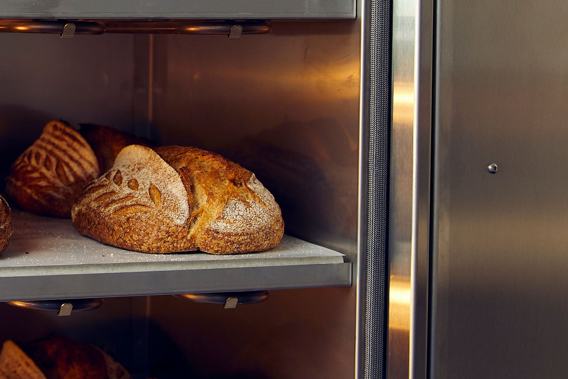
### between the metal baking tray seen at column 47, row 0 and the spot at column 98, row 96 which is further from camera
the spot at column 98, row 96

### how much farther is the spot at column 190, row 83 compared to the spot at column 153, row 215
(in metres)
0.34 m

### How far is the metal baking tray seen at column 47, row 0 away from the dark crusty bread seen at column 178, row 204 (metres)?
0.27 m

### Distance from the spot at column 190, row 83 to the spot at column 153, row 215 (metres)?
0.36 m

